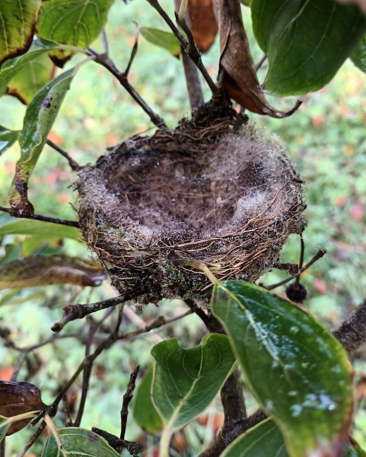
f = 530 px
Would you say the thin twig seen at column 90, row 309 or the bare branch seen at column 127, row 86 is farther from the camera? Reply in plain English.
Probably the bare branch.
Give me the range from the camera to the leaf with spots seen at column 36, row 138. (Unit: centimeters) Reply in plain English.
About 15.4 centimetres from the camera.
